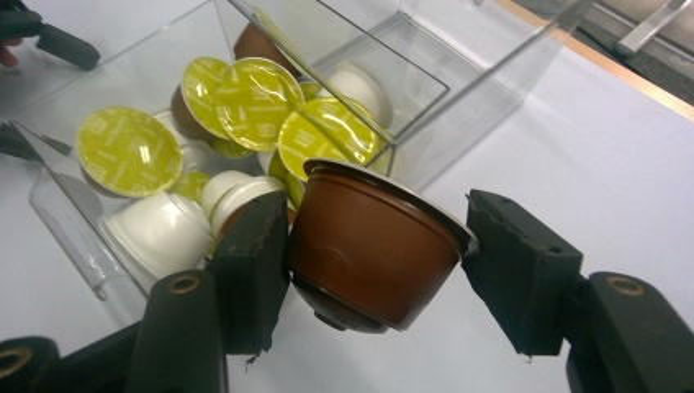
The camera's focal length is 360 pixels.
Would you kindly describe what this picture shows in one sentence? A gripper holds a brown capsule in front of a clear plastic container with more capsules, some white and some with yellow-green lids, on a white surface.
Is the spot at (182, 123) nearer to the point the photo was taken from than the spot at (657, 144)? Write 1 for yes and 0 for no. 1
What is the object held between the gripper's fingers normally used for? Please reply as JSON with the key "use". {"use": "making a drink in a capsule coffee machine"}
For this image, determine the depth of the spot at (336, 256). Answer in a sentence. The spot at (336, 256) has a depth from the camera of 79mm.
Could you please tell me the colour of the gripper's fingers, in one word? Black
For this image, is the camera closer to the brown capsule at (369, 249) or not, when compared with the box wall at (344, 99)? Write 1 for yes and 0 for no. 1
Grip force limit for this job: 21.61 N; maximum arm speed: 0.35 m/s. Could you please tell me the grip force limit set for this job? 21.61 N
From the camera, how far is the spot at (611, 241)? Answer in a sentence. Judging by eye, the spot at (611, 241) is 262mm from the camera.
